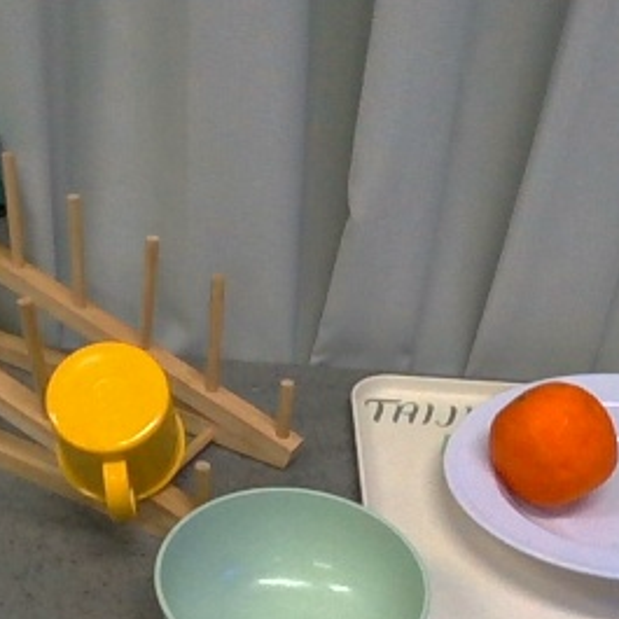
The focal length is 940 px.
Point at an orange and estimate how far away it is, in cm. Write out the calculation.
Pixel: (557, 456)
Endpoints: (497, 473), (610, 416)
Size in the image = √((610 - 497)² + (473 - 416)²) = 127 px
Physical size ≈ 7.6 cm
Distance = focal length · physical size / size in the image = 940 · 7.6 / 127 = 56.3 cm
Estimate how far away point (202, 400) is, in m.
0.64
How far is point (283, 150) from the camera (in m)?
0.66
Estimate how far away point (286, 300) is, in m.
0.72
